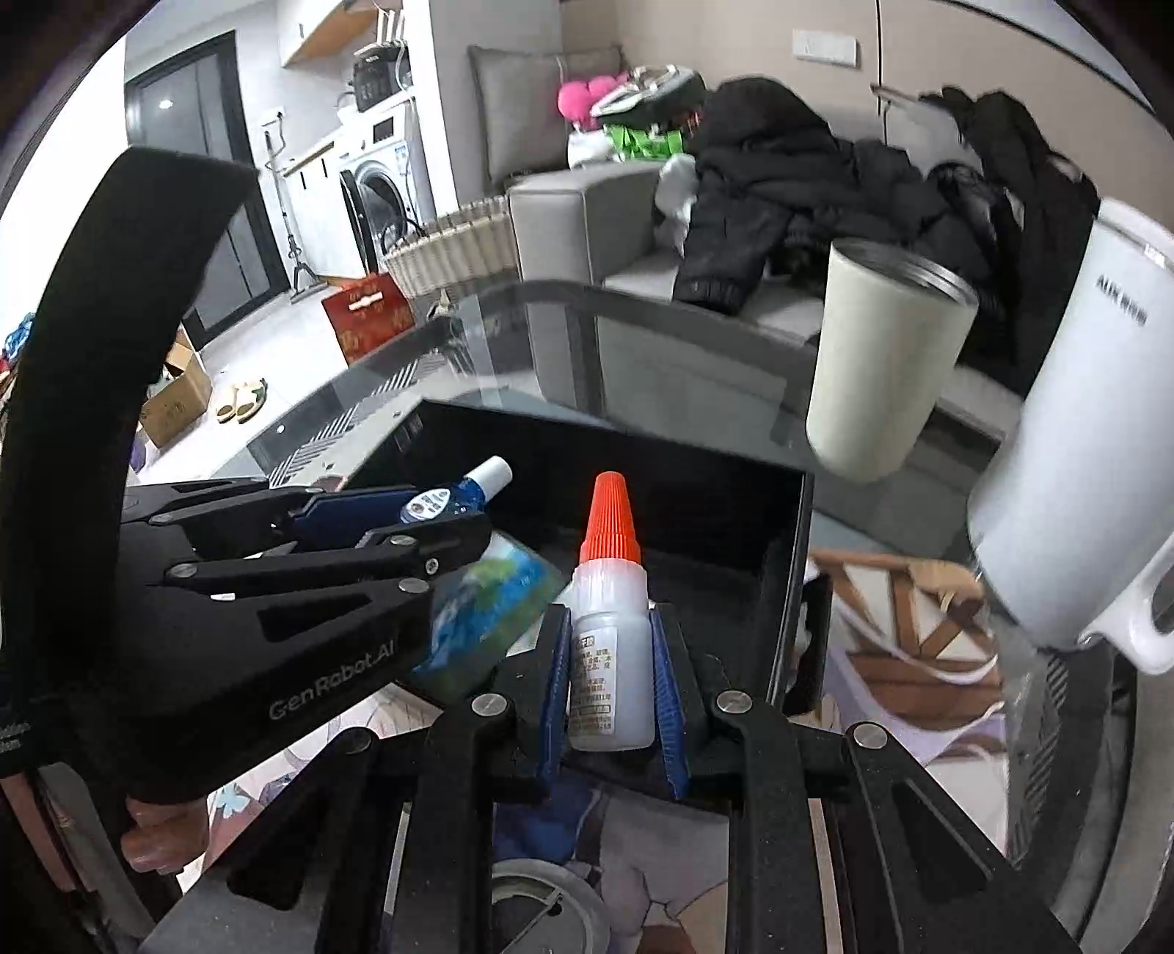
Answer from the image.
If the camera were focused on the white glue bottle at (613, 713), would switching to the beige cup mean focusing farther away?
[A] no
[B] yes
B
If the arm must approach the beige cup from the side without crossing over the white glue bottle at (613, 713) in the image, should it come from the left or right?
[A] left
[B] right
B
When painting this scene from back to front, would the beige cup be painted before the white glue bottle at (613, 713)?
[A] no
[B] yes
B
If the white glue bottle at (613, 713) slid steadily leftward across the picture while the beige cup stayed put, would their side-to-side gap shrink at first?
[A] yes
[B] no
B
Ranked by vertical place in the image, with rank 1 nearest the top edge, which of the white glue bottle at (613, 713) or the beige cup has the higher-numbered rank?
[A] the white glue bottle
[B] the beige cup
A
